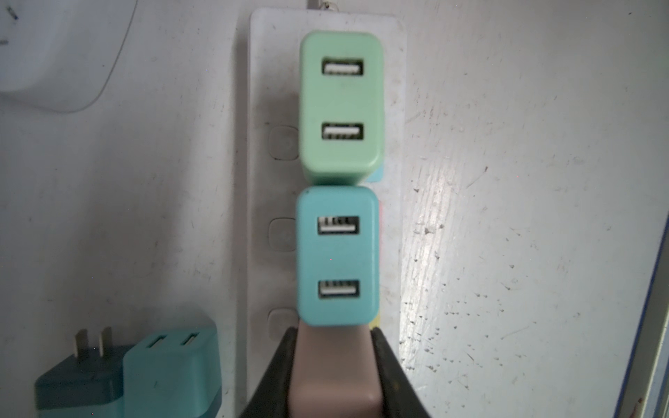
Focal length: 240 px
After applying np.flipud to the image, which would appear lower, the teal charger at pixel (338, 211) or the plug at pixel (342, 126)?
the plug

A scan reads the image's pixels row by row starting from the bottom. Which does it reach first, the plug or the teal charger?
the teal charger

